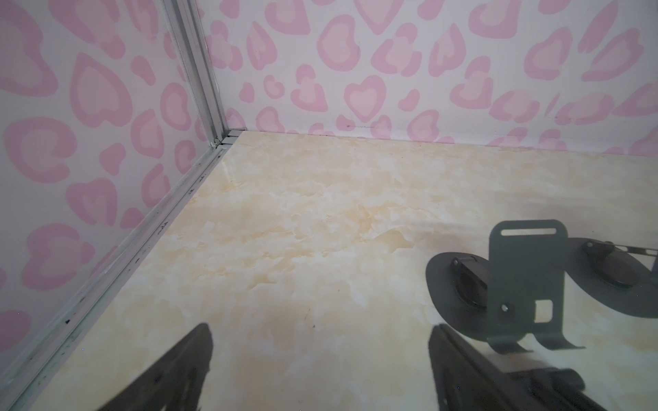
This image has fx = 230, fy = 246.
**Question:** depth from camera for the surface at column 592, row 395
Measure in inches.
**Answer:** That's 6.5 in.

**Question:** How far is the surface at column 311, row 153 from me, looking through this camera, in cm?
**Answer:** That's 38.7 cm.

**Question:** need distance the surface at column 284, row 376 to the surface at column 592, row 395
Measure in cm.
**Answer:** Somewhere around 22.1 cm.

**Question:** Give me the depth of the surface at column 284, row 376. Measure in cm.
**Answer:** Maybe 17.1 cm.

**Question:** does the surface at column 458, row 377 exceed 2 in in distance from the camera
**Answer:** Yes.

